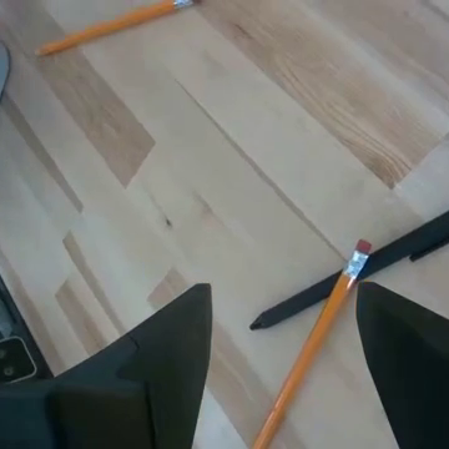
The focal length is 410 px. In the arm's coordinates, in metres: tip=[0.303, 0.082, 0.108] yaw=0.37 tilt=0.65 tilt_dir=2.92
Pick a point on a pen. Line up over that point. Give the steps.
Pen: pixel (369, 265)
Where the gripper would land: (385, 261)
Error right in the picture ≈ -0.007 m
Error up in the picture ≈ -0.002 m
Picture right, in the arm's axes = (cos(yaw), sin(yaw)) = (cos(0.37), sin(0.37)) = (0.932, 0.362)
Picture up, in the arm's axes = (-sin(yaw), cos(yaw)) = (-0.362, 0.932)
Move = error right × picture right + error up × picture up = -0.007 × (0.932, 0.362) + (-0.002) × (-0.362, 0.932) = (-0.006, -0.004) m
Goal = tip + move = (0.303, 0.082) + (-0.006, -0.004) = (0.297, 0.078) m
Distance to move = √((-0.006)² + (-0.004)²) = 0.007 m
Lined up before moving (within 0.02 m)? 0.007 < 0.02, so yes
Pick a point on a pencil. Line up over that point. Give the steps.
Pencil: pixel (311, 347)
Where the gripper would land: (385, 261)
Error right in the picture ≈ -0.039 m
Error up in the picture ≈ -0.050 m
Picture right, in the arm's axes = (cos(yaw), sin(yaw)) = (cos(0.37), sin(0.37)) = (0.932, 0.362)
Picture up, in the arm's axes = (-sin(yaw), cos(yaw)) = (-0.362, 0.932)
Move = error right × picture right + error up × picture up = -0.039 × (0.932, 0.362) + (-0.050) × (-0.362, 0.932) = (-0.018, -0.061) m
Goal = tip + move = (0.303, 0.082) + (-0.018, -0.061) = (0.285, 0.021) m
Distance to move = √((-0.018)² + (-0.061)²) = 0.064 m
Lined up before moving (within 0.02 m)? 0.064 ≥ 0.02, so no
